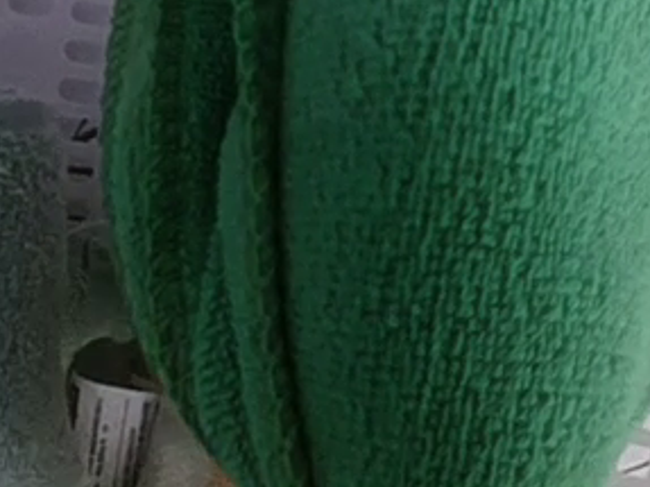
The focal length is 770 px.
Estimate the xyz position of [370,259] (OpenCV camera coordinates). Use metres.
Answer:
(0.004, 0.001, 0.068)

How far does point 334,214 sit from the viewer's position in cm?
7.0

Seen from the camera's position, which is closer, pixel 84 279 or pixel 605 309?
pixel 605 309

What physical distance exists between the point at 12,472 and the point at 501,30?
0.379ft

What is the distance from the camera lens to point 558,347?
0.065 metres

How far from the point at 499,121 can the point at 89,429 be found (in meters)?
0.141

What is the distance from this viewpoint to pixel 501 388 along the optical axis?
0.214ft

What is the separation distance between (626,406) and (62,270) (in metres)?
0.108

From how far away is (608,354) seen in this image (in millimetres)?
66

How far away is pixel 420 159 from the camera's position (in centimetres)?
6.5

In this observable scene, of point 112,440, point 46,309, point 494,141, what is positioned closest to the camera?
point 494,141

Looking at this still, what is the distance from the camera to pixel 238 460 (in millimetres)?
85

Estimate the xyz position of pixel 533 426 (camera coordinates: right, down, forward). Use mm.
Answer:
(18, 17, 65)

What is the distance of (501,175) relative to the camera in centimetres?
6.4

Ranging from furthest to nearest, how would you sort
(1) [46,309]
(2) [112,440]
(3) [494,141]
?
(2) [112,440], (1) [46,309], (3) [494,141]

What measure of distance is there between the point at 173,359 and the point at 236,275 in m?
0.019

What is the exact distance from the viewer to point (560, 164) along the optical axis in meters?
0.064

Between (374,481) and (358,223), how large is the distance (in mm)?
24

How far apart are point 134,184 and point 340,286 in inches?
1.35

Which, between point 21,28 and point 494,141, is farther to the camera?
point 21,28

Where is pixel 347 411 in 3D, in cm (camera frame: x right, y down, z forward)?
(0.2, 1.6, 7.1)

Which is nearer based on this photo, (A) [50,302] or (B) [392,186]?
(B) [392,186]

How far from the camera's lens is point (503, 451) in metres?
0.065
